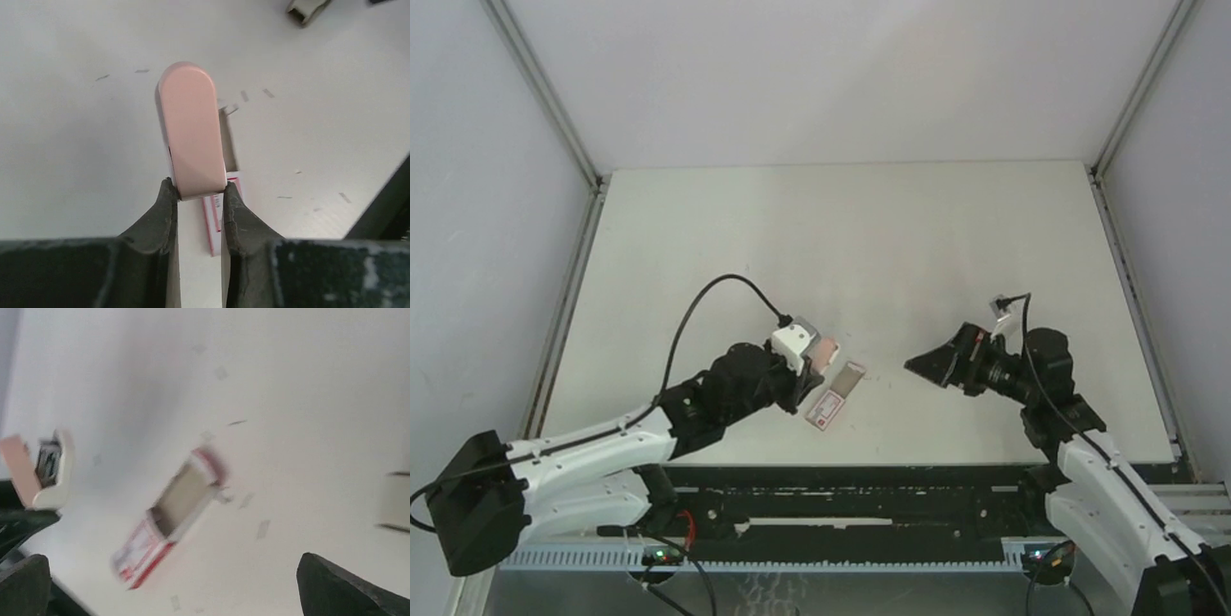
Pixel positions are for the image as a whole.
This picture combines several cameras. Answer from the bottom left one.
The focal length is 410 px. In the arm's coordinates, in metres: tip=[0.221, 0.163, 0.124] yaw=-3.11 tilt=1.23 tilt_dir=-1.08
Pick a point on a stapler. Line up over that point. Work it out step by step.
Stapler: pixel (42, 466)
Where the gripper would land: (346, 561)
Error right in the picture ≈ -0.164 m
Error up in the picture ≈ 0.067 m
Picture right, in the arm's axes = (cos(yaw), sin(yaw)) = (cos(-3.11), sin(-3.11)) = (-1.000, -0.032)
Picture up, in the arm's axes = (-sin(yaw), cos(yaw)) = (0.032, -1.000)
Move = error right × picture right + error up × picture up = -0.164 × (-1.000, -0.032) + 0.067 × (0.032, -1.000) = (0.166, -0.062) m
Target = tip + move = (0.221, 0.163) + (0.166, -0.062) = (0.387, 0.101) m
Length of the move = √(0.166² + (-0.062)²) = 0.177 m
Lined up before the move (within 0.02 m)? 0.177 ≥ 0.02, so no
